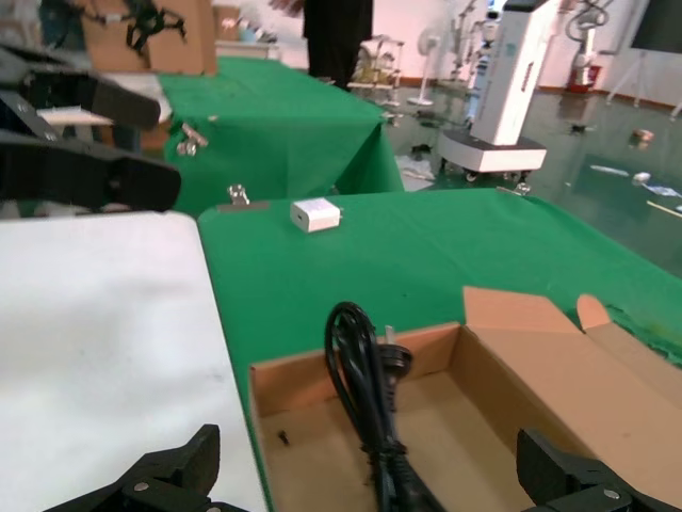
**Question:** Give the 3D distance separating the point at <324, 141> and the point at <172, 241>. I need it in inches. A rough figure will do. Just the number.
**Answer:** 28

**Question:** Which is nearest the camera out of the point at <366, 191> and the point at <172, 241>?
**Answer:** point at <172, 241>

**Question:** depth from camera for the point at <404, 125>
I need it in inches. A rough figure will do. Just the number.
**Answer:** 175

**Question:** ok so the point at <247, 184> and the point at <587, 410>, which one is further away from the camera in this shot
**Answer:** point at <247, 184>

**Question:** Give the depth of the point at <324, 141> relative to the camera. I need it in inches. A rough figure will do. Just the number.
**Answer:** 45

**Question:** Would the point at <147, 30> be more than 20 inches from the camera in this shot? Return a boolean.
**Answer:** True

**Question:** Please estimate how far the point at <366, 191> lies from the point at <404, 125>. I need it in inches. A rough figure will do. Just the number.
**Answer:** 135

